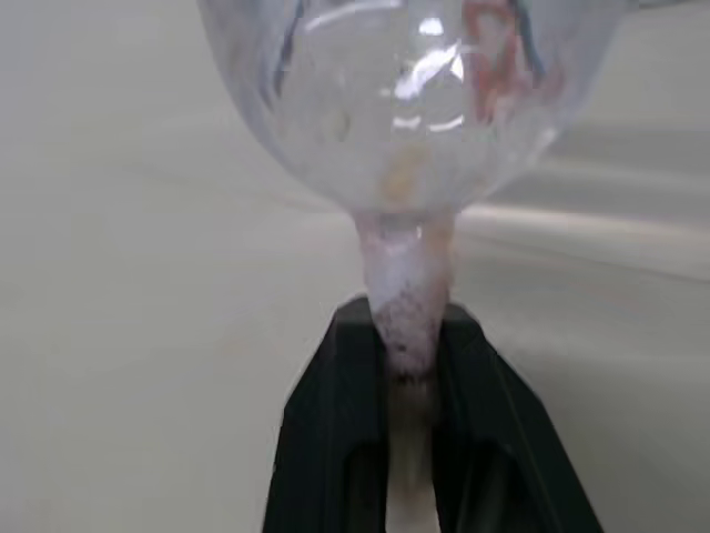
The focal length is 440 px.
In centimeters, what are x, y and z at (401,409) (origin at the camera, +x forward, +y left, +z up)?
(7.1, -0.9, -2.3)

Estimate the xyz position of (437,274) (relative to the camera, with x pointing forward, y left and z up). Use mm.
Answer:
(73, -15, -1)

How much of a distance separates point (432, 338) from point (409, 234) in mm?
17

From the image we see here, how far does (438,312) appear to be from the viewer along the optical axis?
73 millimetres

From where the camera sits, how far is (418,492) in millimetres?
72

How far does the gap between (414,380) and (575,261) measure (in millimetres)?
119

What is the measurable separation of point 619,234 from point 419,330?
136 mm

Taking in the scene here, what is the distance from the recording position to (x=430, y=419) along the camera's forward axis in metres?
0.07

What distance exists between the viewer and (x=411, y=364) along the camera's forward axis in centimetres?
7.1

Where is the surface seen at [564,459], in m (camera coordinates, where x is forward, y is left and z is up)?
(0.060, -0.030, -0.027)

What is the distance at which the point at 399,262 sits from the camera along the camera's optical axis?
0.237ft

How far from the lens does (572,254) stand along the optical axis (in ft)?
0.54

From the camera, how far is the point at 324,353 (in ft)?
0.23

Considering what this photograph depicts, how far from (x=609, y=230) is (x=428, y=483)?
0.14 meters

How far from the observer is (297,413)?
63mm

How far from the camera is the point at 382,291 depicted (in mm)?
72
